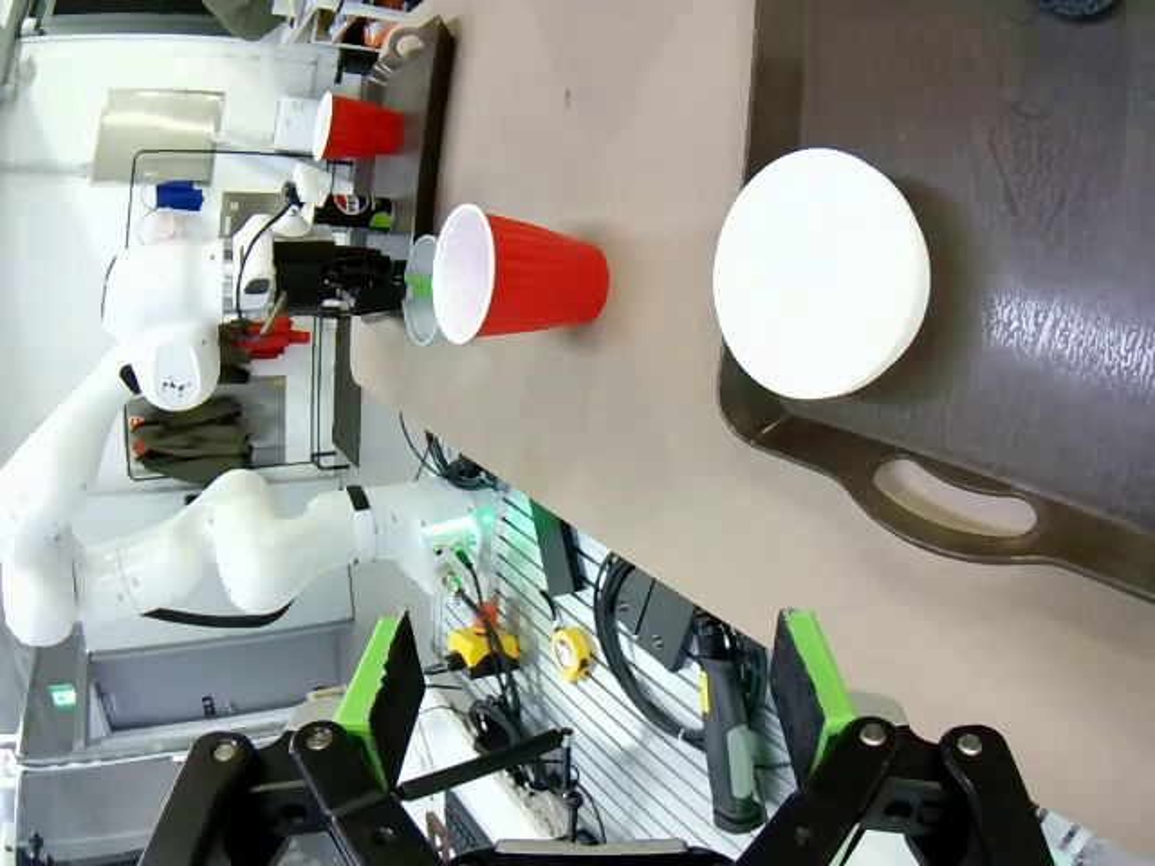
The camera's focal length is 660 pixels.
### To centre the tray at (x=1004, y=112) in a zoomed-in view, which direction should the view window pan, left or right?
Right.

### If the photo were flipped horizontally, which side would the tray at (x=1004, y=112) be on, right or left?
Left.

